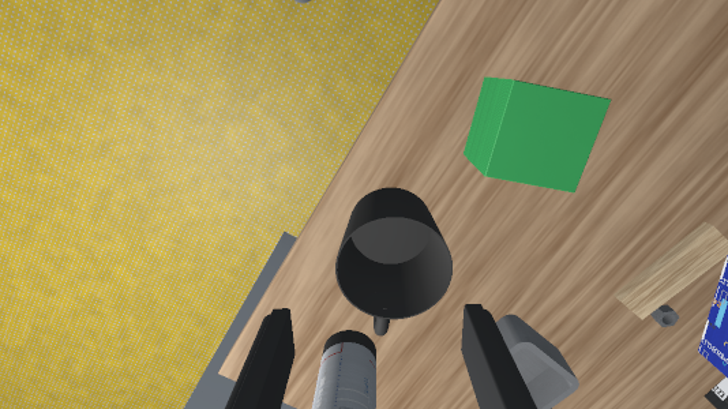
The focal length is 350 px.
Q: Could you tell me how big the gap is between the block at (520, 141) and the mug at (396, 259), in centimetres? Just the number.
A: 4.4
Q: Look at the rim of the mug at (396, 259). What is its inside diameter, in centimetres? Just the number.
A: 7.3
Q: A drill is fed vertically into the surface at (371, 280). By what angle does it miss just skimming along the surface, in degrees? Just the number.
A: 3
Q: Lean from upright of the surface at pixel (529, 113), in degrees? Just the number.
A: 90
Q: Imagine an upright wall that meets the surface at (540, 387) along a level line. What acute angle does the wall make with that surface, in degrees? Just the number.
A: 0
